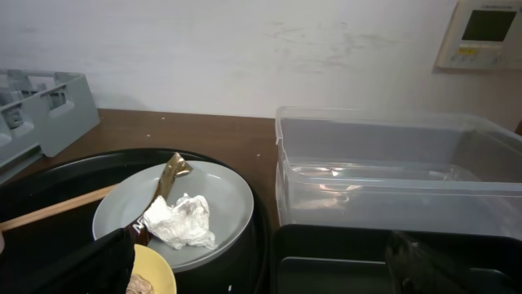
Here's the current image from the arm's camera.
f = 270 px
<question>How far ahead along the tool axis is the tissue @ (181, 220) from the TCP? Use millimeters. Number only.</question>
<answer>170</answer>
<question>What's the horizontal offset of the tissue @ (181, 220) from the tool tip in this view? Use millimeters.</question>
<answer>left: 90</answer>
<question>Which way must you shift to be aligned with the tub @ (391, 155): left or right?</question>
<answer>right</answer>
<question>Please report the distance between the fingertips and the plate @ (220, 192). Use millimeters. Number only.</question>
<answer>283</answer>
<question>Would the hand remain short of the tub @ (391, 155) following a 200 millimetres forward move along its axis?</question>
<answer>Yes</answer>
